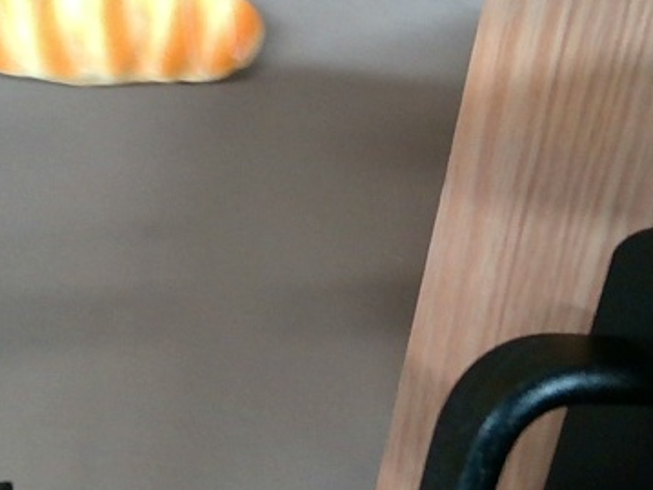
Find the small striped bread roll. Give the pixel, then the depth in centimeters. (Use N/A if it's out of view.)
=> <102, 13>, 29 centimetres
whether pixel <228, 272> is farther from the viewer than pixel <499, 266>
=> yes
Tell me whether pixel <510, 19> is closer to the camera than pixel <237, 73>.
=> yes
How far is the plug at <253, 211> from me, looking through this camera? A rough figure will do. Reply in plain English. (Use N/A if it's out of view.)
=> N/A
